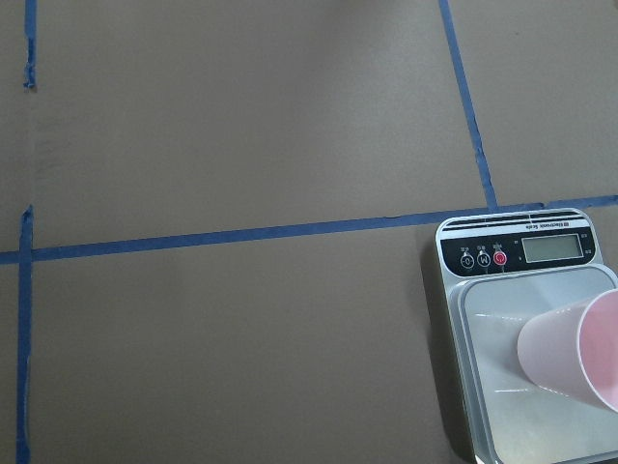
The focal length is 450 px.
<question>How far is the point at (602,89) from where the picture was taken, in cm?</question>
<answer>45.8 cm, roughly.</answer>
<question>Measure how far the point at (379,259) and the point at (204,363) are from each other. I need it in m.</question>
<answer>Straight line: 0.168 m.</answer>
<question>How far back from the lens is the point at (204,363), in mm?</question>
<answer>It's 353 mm away.</answer>
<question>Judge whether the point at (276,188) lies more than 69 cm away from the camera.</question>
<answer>no</answer>
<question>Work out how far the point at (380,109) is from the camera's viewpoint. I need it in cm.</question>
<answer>Looks like 42.3 cm.</answer>
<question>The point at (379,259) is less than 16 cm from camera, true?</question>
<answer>no</answer>
